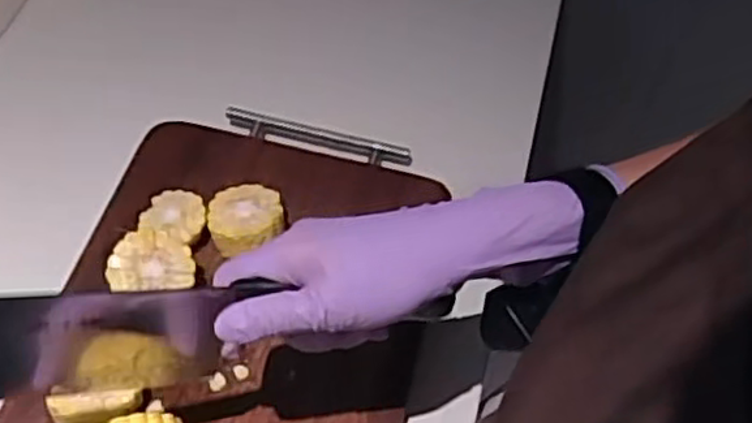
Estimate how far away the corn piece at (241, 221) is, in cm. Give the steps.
Edges: (206, 221), (285, 221)
Physical size ≈ 5.4 cm
Size in pixels = 285 − 206 = 79 px
Focal length ≈ 830 px
Distance = focal length × physical size ÷ size in pixels = 830 × 5.4 ÷ 79 = 56.7 cm
